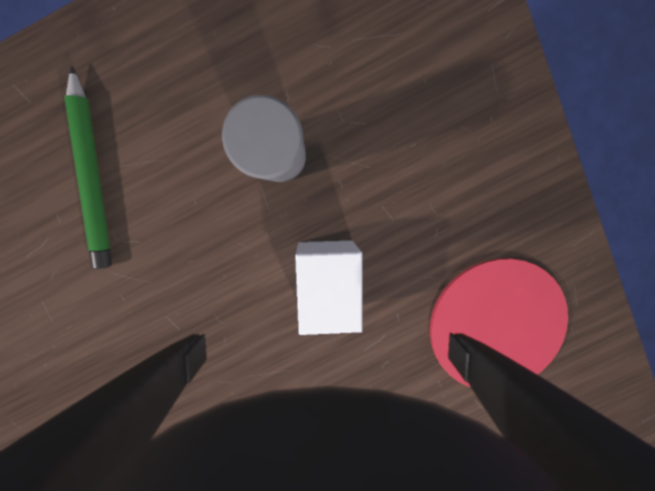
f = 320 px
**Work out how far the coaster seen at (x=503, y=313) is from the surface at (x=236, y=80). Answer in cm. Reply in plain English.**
Somewhere around 23.8cm.

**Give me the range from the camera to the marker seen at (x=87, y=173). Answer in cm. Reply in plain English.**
19.0cm or so.

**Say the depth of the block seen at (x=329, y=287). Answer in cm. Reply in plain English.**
About 17.9cm.

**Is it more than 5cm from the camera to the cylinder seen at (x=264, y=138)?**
Yes.

